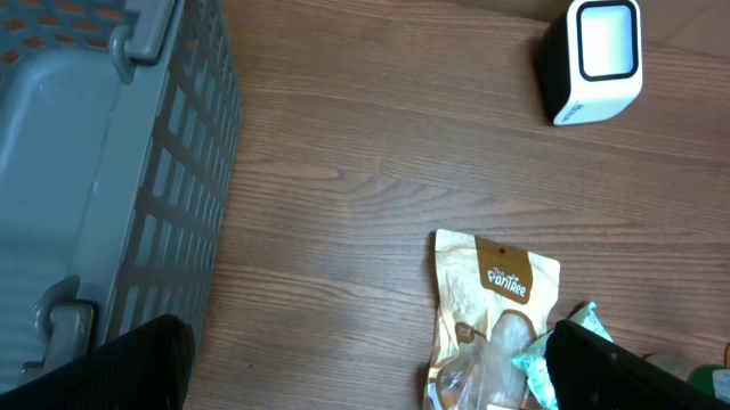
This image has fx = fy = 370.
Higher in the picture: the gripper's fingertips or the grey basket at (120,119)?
the grey basket at (120,119)
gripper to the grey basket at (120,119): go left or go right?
left
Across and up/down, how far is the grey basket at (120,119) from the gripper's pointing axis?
left: 9.0 centimeters and up: 4.1 centimeters
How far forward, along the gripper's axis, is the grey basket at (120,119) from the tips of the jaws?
around 6.5 centimeters
